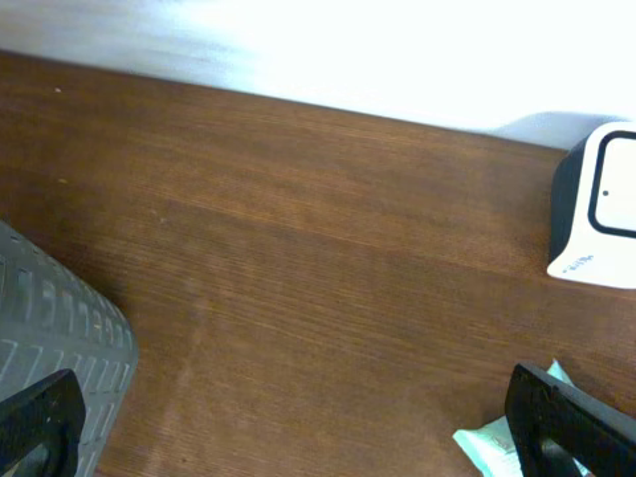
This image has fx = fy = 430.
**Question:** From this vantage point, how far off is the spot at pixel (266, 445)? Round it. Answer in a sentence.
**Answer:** I'd estimate 0.37 m.

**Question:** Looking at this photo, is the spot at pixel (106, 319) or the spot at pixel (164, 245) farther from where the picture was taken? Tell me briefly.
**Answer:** Farther: the spot at pixel (164, 245)

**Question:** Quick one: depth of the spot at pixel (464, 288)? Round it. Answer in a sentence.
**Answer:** I'd say 0.41 m.

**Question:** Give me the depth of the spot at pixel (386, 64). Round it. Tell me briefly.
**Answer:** 0.41 m, roughly.

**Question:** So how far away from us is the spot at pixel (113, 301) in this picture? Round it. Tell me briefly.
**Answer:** Somewhere near 0.41 m.

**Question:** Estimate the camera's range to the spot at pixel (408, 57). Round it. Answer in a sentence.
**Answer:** I'd estimate 0.39 m.

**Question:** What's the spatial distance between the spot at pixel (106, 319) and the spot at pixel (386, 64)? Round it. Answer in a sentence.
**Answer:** It comes to 0.33 m.

